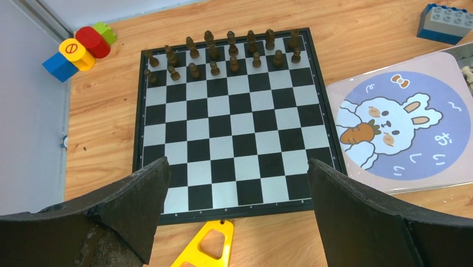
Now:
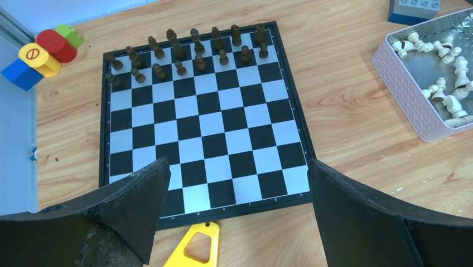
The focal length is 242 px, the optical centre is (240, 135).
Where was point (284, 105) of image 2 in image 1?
[314, 110]
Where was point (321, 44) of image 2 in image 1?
[350, 54]
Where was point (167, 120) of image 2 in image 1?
[199, 118]
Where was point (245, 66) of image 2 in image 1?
[277, 70]
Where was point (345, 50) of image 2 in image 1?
[374, 61]
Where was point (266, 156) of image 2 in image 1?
[295, 158]
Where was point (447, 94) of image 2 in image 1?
out of view
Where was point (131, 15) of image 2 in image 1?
[166, 17]
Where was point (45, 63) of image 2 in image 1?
[81, 58]
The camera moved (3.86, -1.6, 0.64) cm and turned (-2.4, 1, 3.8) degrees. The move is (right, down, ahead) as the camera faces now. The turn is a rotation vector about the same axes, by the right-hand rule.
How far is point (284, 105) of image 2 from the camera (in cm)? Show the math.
Match in image 1: (314, 110)
Lens distortion: small
Without the rotation = (314, 110) rotated by (2.4, -1, -3.8) degrees = (308, 95)
Parallax in x = 308 − 284 = 24 px
Pixels from centre = 308 − 240 = 68 px
Depth = (focal length × move right − pixels from centre × move ahead) ÷ parallax = (242 × 3.86 − 68 × 0.64) ÷ 24 = (934.12 − 43.52) ÷ 24 = 890.6 ÷ 24 = 37.1 cm
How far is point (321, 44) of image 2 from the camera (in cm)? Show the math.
Match in image 1: (350, 54)
Lens distortion: small
Without the rotation = (350, 54) rotated by (2.4, -1, -3.8) degrees = (341, 36)
Parallax in x = 341 − 321 = 20 px
Pixels from centre = 341 − 240 = 101 px
Depth = (focal length × move right − pixels from centre × move ahead) ÷ parallax = (242 × 3.86 − 101 × 0.64) ÷ 20 = (934.12 − 64.64) ÷ 20 = 869.48 ÷ 20 = 43.5 cm
